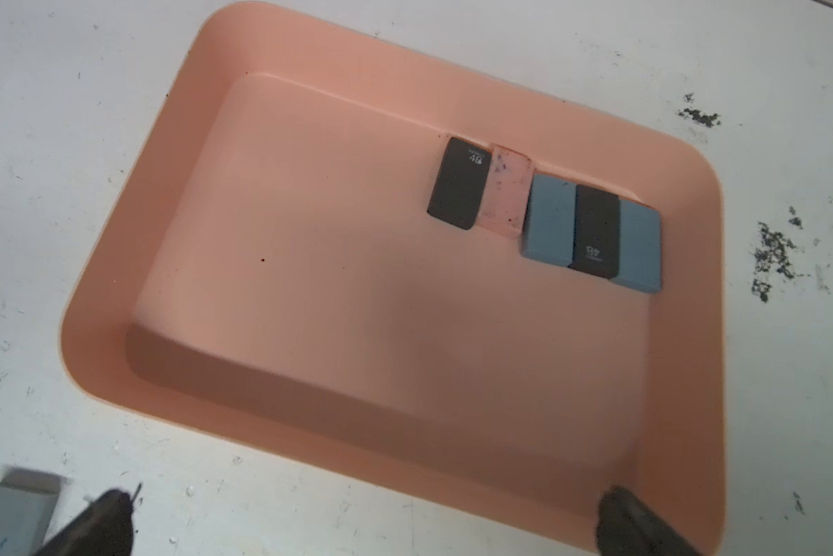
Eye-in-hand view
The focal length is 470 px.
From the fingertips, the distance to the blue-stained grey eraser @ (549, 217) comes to 8 in.
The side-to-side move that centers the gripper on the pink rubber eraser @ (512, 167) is 3 in to the right.
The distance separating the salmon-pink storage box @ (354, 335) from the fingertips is 5 in.
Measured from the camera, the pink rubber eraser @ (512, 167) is 10 in away.
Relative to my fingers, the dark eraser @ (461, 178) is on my right.
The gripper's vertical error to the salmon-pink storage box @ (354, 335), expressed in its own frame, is 2 in down.
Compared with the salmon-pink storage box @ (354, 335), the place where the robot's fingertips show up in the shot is lower.
